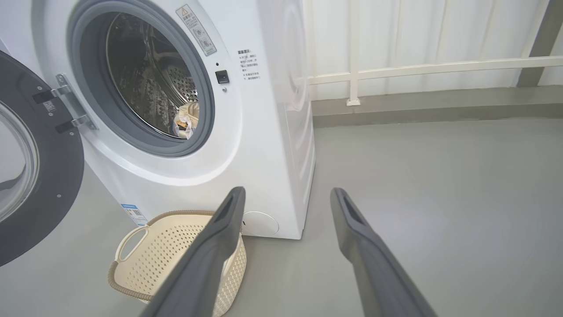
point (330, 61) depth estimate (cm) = 129
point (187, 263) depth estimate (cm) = 7
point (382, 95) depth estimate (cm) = 134
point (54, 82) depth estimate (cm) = 49
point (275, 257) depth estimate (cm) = 62
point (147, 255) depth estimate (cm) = 60
